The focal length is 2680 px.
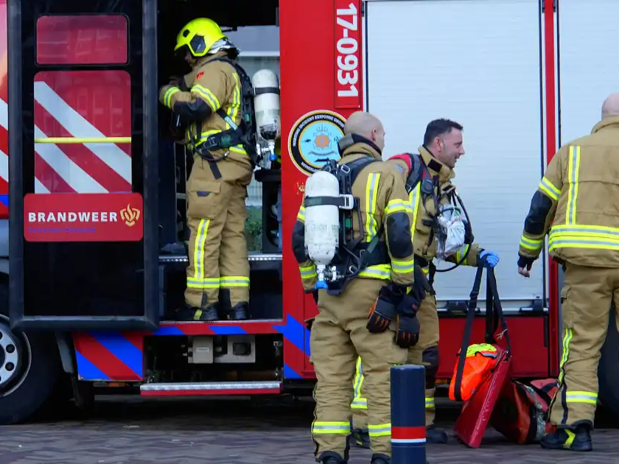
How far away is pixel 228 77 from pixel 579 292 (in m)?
3.23

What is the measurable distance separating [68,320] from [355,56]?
2.36 m

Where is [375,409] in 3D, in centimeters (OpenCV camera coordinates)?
(32, 86, 1296)

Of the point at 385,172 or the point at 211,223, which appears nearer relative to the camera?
the point at 385,172

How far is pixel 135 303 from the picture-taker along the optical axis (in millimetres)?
16089

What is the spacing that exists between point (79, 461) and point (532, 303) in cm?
339

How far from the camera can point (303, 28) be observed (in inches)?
640

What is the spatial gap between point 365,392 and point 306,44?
3.70 meters

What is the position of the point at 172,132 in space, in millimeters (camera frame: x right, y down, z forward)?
(-873, -638, 17105)

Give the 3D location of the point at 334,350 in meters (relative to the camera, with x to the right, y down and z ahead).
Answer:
(0.13, 0.58, 13.18)

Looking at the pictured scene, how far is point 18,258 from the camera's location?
1610 centimetres

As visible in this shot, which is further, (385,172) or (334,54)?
(334,54)

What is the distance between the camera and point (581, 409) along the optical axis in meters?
14.5

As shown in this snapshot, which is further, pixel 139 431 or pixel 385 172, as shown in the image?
pixel 139 431

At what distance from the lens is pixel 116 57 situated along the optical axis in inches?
634

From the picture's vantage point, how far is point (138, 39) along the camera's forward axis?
16.0 meters

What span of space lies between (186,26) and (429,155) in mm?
2507

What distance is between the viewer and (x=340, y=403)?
42.6ft

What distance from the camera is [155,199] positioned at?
16.0 m

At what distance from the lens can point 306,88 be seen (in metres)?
16.2

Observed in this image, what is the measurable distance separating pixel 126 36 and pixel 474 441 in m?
3.35
